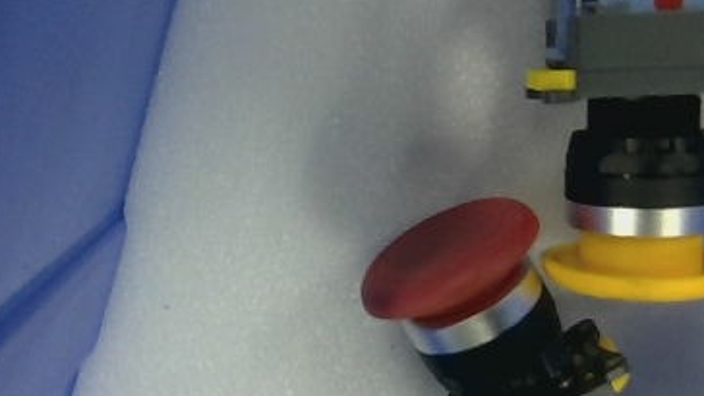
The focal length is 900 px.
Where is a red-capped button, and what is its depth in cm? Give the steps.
Position in the image: (457, 261)
Opposite edges: (365, 308), (538, 222)
Apparent size = √((538 − 365)² + (308 − 222)²) = 193 px
Actual size ≈ 3.9 cm
Distance = focal length × actual size / apparent size = 900 × 3.9 / 193 = 18.2 cm
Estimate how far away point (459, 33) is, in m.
0.19
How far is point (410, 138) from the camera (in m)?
0.20
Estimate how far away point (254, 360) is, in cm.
20.8
